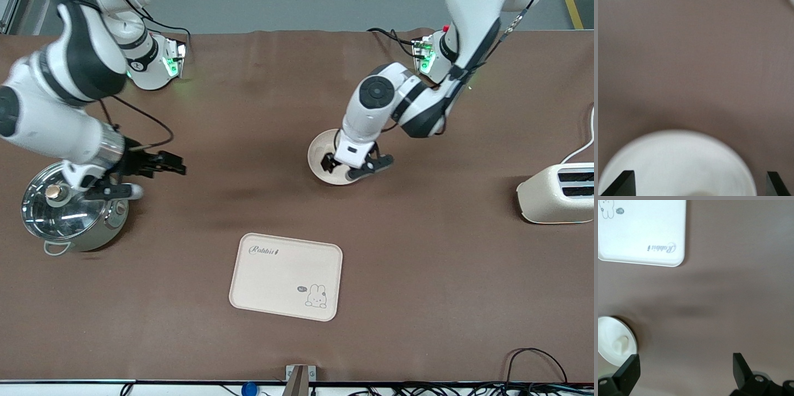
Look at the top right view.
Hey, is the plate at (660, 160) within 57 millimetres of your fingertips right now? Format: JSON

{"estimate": false}

